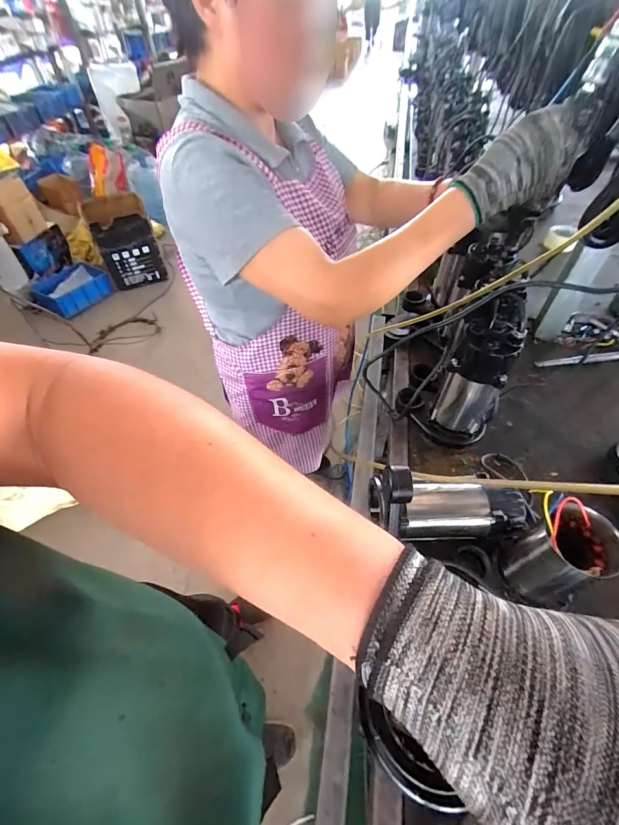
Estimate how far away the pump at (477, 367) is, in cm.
62.3
